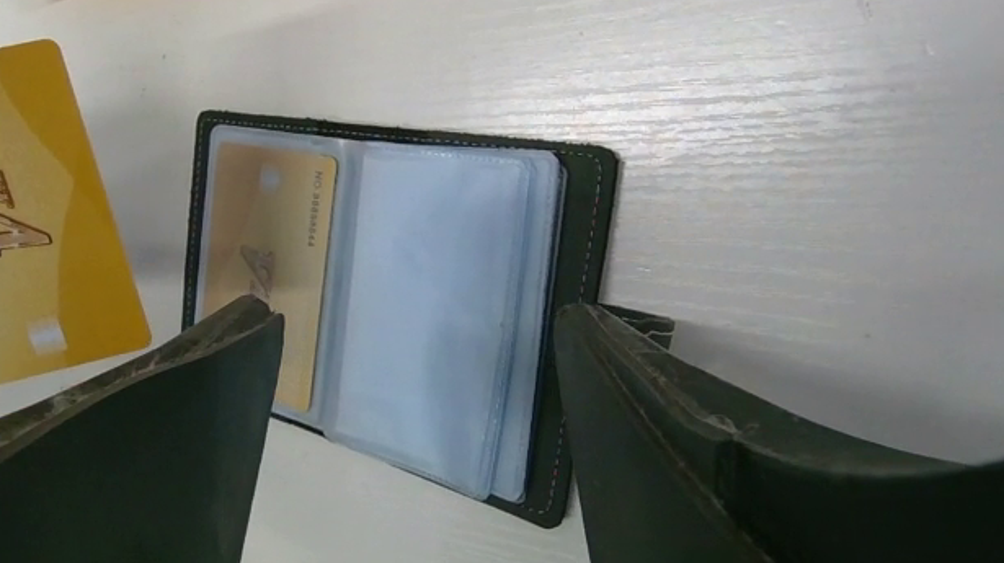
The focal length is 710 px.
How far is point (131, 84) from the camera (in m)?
0.297
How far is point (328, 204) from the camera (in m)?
0.230
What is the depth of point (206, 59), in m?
0.271
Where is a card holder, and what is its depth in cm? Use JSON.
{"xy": [464, 219], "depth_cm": 20.2}
